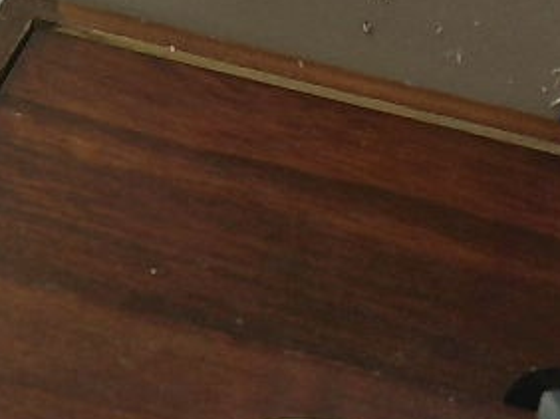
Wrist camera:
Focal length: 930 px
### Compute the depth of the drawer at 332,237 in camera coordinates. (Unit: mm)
243 mm

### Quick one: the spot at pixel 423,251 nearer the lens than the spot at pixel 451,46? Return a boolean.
true

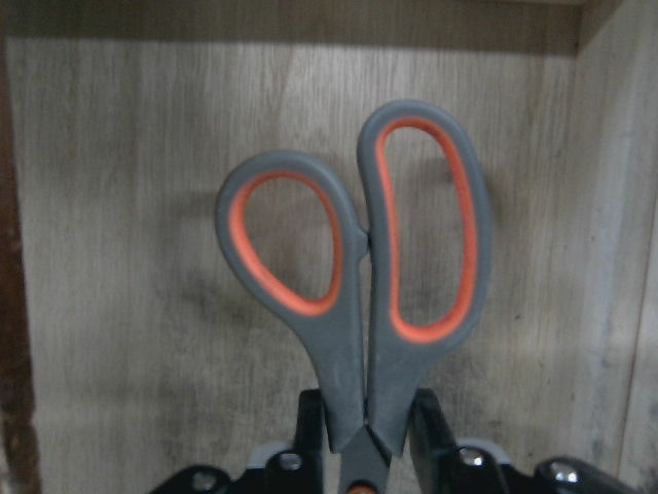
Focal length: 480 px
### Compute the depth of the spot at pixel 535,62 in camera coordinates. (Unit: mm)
165 mm

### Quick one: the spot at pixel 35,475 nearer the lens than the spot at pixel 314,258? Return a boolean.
true

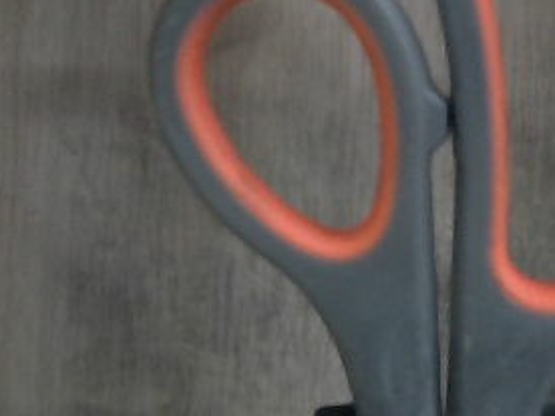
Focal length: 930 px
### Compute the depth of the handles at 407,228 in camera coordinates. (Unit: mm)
139 mm

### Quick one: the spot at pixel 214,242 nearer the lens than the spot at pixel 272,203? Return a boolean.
false

